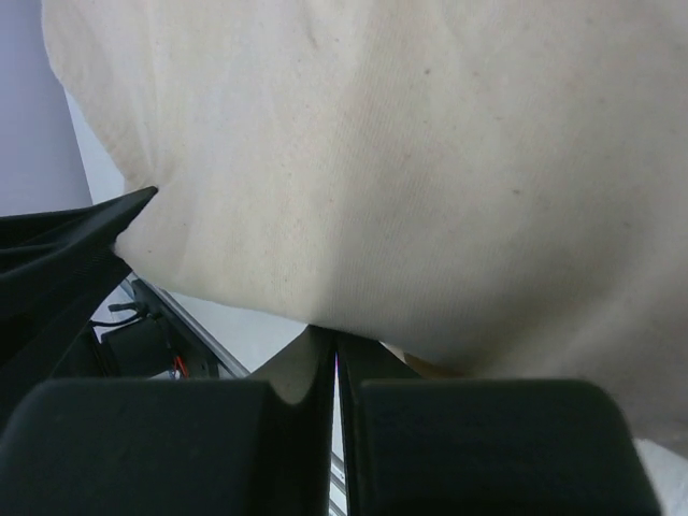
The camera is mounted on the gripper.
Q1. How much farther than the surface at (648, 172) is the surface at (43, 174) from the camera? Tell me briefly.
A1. With the surface at (648, 172) set to zero depth, the surface at (43, 174) sits at 0.504 m.

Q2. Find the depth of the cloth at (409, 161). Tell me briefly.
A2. The cloth at (409, 161) is at a depth of 0.102 m.

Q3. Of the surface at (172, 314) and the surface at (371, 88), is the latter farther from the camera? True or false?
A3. False.

